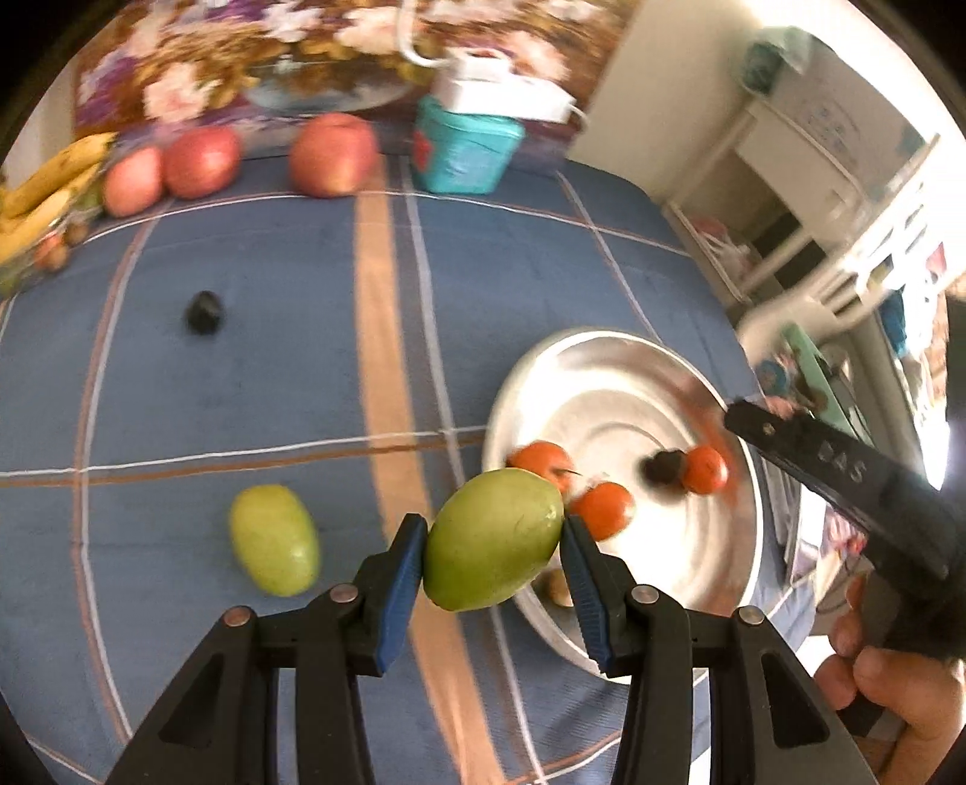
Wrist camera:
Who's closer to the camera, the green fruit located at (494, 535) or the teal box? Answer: green fruit
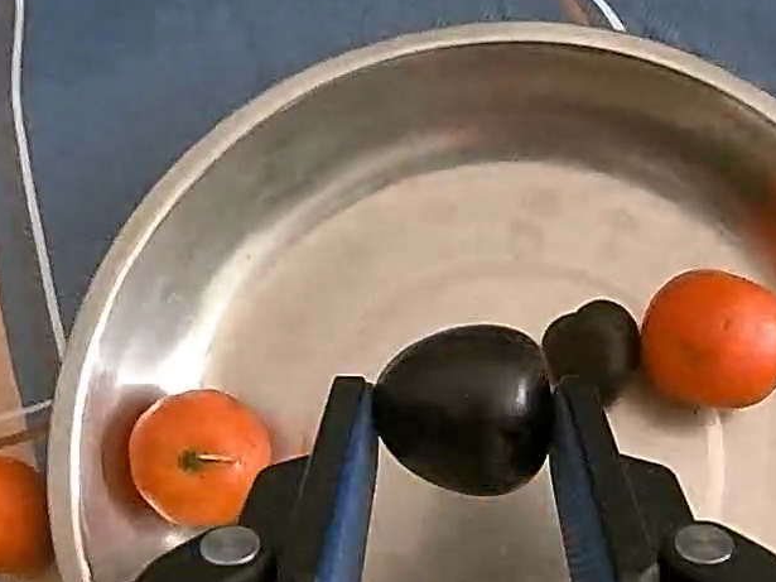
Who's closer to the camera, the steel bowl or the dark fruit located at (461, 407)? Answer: dark fruit
